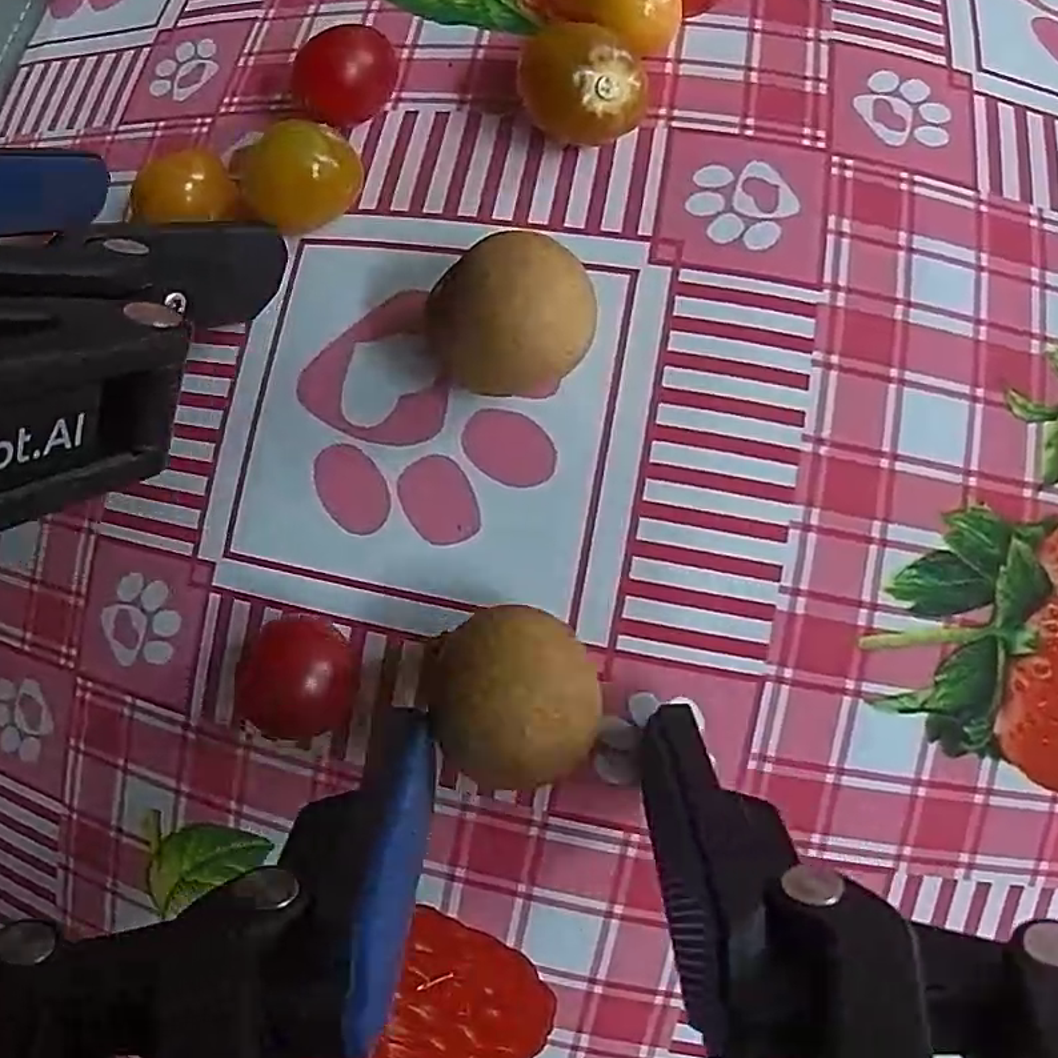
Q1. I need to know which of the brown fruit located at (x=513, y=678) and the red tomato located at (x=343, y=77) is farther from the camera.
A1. the red tomato

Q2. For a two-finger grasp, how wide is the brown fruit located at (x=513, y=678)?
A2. about 0.024 metres

